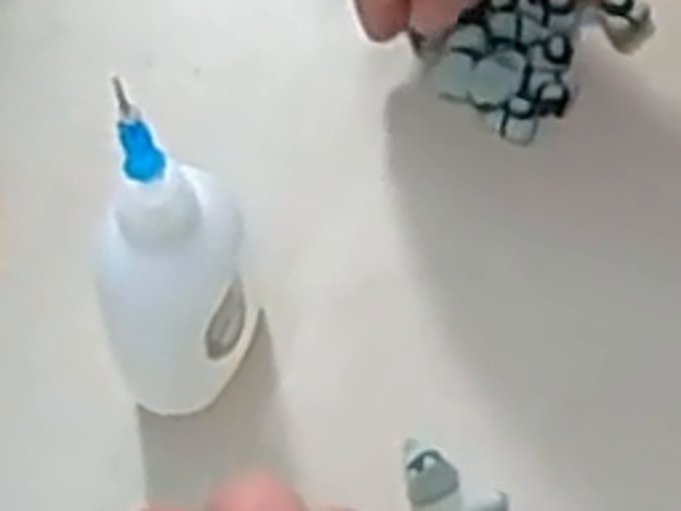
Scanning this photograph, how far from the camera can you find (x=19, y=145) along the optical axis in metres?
0.381

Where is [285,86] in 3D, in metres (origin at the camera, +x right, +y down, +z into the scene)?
(-0.014, -0.043, 0.388)

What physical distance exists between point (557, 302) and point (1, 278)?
0.135 meters

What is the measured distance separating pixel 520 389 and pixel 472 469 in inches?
0.93

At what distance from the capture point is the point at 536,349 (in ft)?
1.169

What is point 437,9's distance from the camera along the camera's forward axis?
0.361 m

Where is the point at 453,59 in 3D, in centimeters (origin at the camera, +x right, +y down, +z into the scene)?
(2.8, -4.9, 38.1)

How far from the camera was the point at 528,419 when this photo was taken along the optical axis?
0.348 metres

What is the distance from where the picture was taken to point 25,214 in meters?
0.372

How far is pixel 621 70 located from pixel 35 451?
173 millimetres

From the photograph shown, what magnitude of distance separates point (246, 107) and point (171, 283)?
96 mm

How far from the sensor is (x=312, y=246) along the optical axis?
1.199ft

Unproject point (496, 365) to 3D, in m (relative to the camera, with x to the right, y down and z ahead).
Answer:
(0.037, 0.026, 0.354)

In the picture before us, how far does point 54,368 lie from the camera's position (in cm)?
35.4

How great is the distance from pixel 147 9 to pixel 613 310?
145 millimetres

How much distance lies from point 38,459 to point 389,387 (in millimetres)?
83

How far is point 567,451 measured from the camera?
0.345 meters

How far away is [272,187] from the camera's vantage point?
1.226 feet
